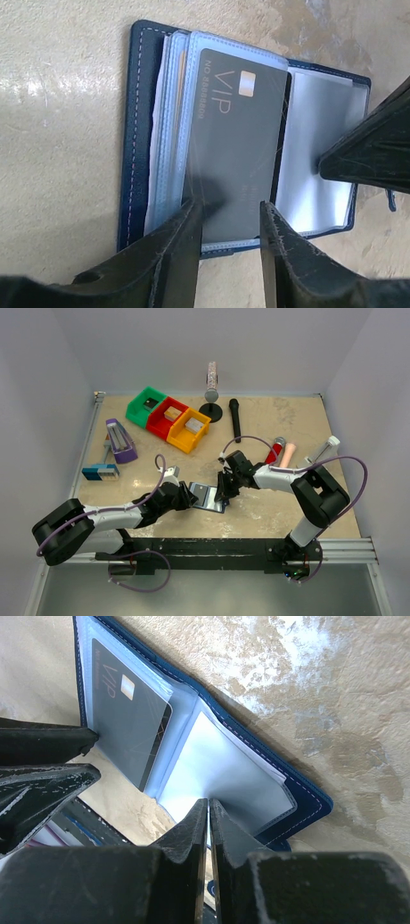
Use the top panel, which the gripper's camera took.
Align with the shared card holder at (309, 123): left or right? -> right
